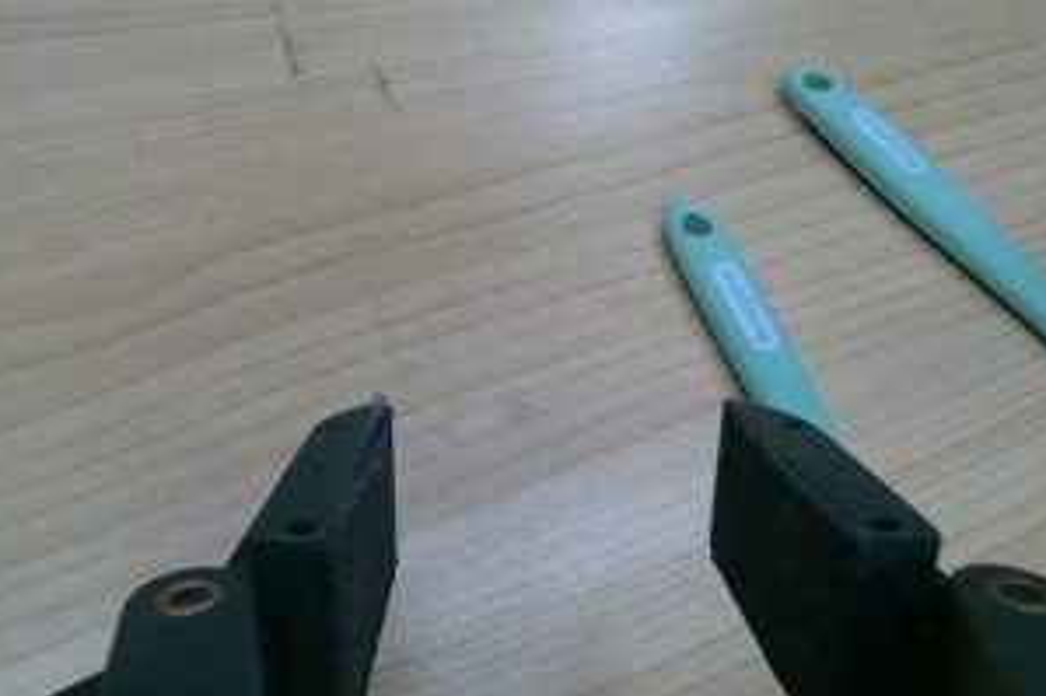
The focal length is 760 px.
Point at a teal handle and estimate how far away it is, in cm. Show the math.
Location: (729, 295)
Opposite edges: (717, 341), (772, 310)
Size in pixels = sqrt((772 - 717)^2 + (341 - 310)^2) = 63 px
Actual size: about 1.4 cm
Distance = focal length * actual size / size in pixels = 760 * 1.4 / 63 = 16.9 cm
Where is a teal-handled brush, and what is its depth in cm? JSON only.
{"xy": [872, 145], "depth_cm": 19.0}
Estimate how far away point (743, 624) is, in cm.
14.0
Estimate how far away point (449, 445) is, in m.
0.152
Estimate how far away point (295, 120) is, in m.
0.188
